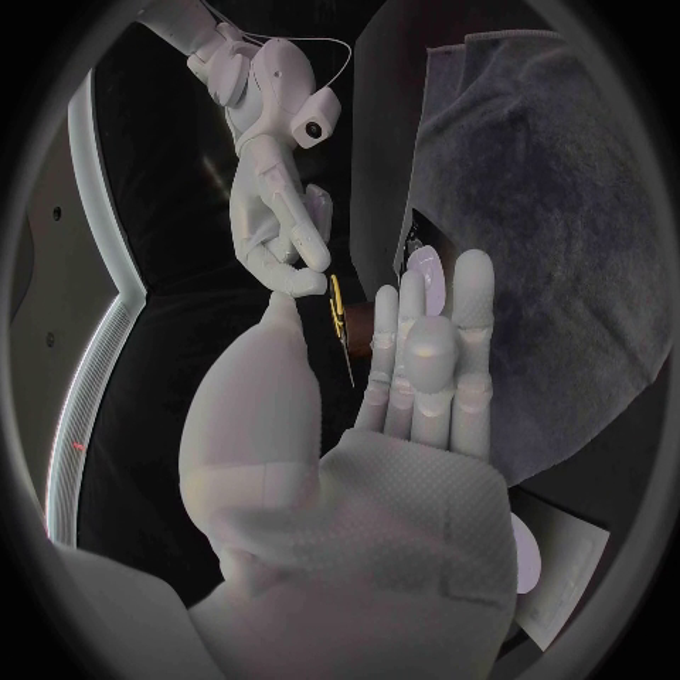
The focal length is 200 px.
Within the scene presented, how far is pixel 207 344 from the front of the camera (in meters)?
0.920

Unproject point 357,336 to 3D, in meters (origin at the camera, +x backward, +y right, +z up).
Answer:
(-0.339, 0.026, 0.007)

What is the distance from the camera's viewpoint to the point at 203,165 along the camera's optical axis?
723 mm

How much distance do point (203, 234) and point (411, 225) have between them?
4.252 feet

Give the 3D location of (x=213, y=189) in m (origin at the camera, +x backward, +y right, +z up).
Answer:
(-0.826, -0.745, 0.701)

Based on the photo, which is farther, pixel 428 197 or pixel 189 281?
pixel 189 281

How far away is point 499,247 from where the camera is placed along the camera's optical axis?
0.128m

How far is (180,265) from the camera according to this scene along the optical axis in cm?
105.0

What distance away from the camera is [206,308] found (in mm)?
1042

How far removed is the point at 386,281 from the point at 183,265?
1432 millimetres

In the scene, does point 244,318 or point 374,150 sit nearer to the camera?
point 374,150

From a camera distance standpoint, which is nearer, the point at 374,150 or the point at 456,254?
the point at 456,254

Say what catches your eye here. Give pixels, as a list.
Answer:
- mat [565,213]

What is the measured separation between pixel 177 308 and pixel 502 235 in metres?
1.564

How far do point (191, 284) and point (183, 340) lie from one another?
1.356ft

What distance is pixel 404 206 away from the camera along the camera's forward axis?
27.9cm

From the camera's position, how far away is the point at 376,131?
31.7cm

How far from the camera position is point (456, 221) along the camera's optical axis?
0.174m
